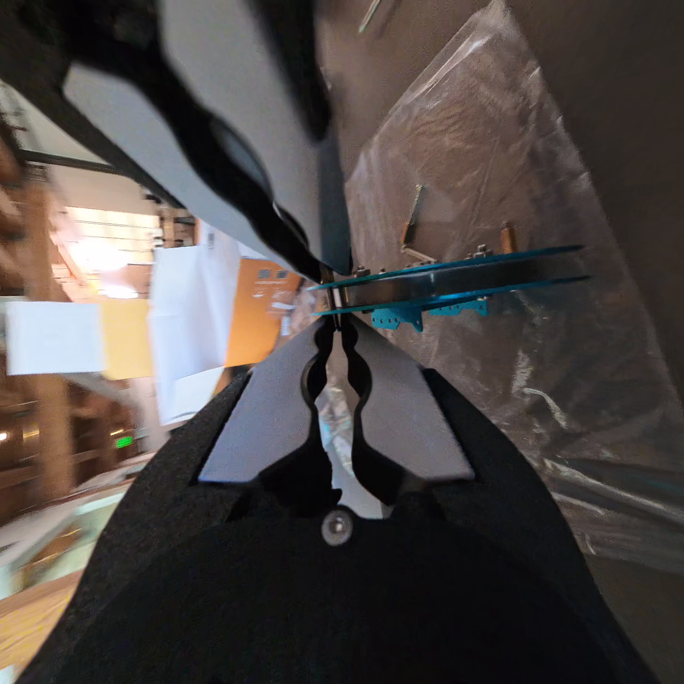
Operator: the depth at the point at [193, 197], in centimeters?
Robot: It's roughly 10.1 centimeters from the lens.
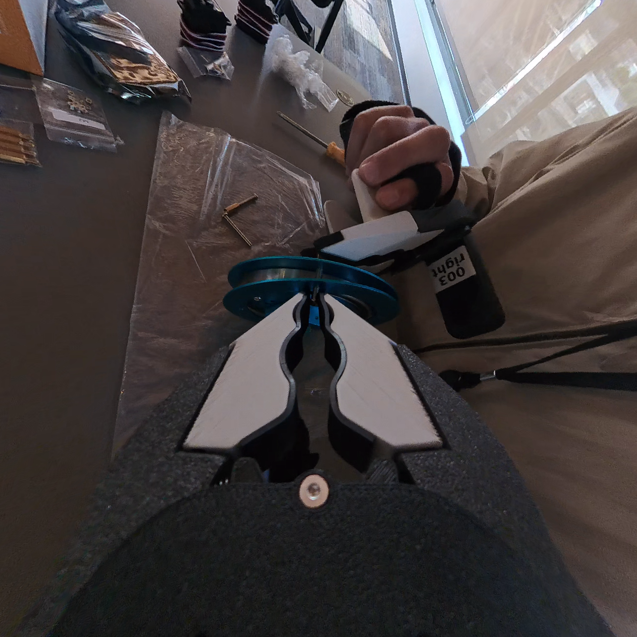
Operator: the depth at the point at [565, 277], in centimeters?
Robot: It's roughly 25.3 centimeters from the lens.
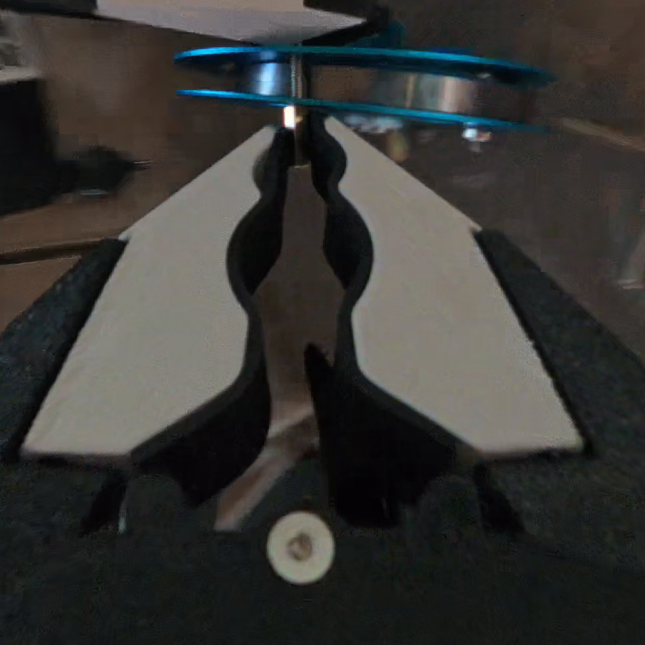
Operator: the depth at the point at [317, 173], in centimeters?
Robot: It's roughly 12.4 centimeters from the lens.
